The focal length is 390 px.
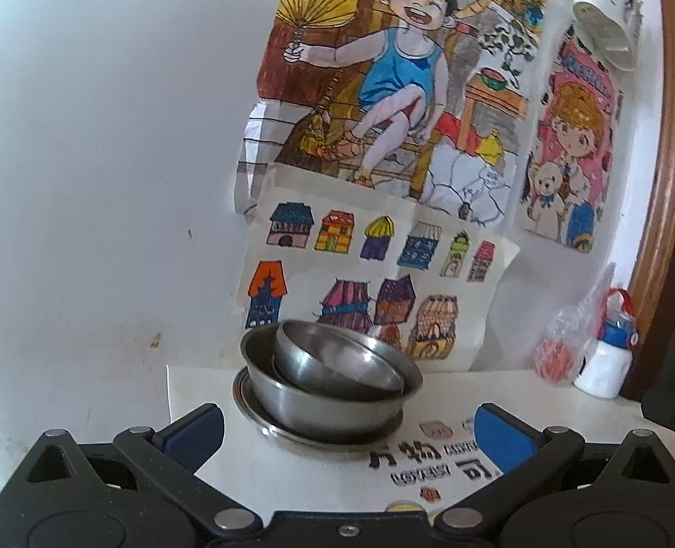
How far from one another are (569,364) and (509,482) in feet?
2.06

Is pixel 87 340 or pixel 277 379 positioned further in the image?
pixel 87 340

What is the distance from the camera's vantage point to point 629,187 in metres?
0.64

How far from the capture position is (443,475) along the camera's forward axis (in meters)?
0.32

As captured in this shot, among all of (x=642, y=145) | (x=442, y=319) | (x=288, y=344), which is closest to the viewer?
(x=288, y=344)

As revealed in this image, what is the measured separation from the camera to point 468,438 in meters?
0.39

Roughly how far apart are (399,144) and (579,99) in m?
0.39

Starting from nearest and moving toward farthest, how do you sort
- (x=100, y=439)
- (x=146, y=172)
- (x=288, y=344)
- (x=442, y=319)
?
(x=288, y=344), (x=146, y=172), (x=100, y=439), (x=442, y=319)

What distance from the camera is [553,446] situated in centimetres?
7.9

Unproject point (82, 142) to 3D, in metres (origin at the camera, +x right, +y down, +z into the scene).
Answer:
(-0.250, -0.136, 0.306)

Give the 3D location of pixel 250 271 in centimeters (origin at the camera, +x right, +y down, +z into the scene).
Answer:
(-9.3, -0.3, 41.0)

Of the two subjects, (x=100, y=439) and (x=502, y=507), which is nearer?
(x=502, y=507)

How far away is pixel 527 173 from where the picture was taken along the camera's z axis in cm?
52.0

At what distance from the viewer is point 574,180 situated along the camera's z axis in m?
0.57

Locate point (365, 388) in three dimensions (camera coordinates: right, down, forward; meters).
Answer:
(0.022, 0.090, 0.297)

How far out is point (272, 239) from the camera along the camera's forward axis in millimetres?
408

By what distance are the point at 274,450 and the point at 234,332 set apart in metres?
0.15

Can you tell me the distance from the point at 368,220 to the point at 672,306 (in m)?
0.74

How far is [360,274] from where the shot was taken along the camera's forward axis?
1.507 ft

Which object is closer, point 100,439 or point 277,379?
point 277,379

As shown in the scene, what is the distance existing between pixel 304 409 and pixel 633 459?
0.25m

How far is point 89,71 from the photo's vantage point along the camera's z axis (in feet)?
0.94

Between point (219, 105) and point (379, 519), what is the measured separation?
38.2 centimetres
